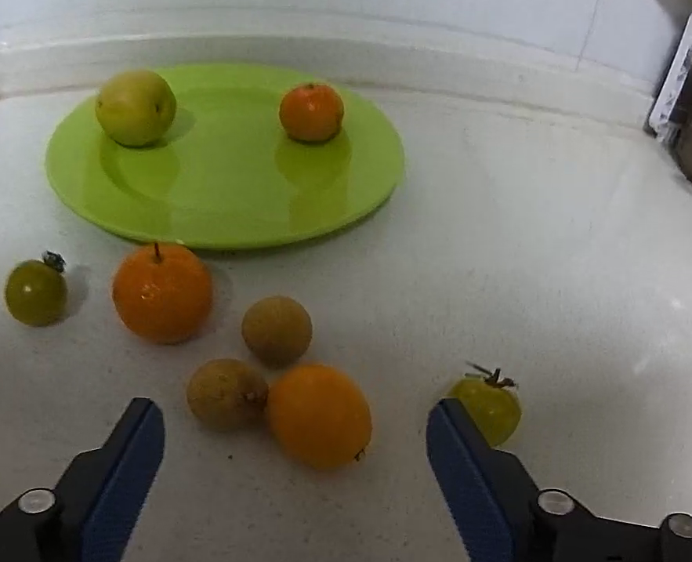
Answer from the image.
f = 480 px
Taking 7.9 cm as the threshold, is the spot at (254, 335) beyond it from the camera? Write 1 for yes and 0 for no.
1
distance from camera to the spot at (105, 433)? (Unit: centimeters)
15.7
Estimate the camera's range to the spot at (62, 128). (Unit: centimeters)
26.1
Say how far the spot at (105, 433) is from the spot at (622, 134). (Unit: centimeters)
55.9
Would you say the spot at (187, 121) or the spot at (445, 387) is farther from the camera?
spot at (187, 121)
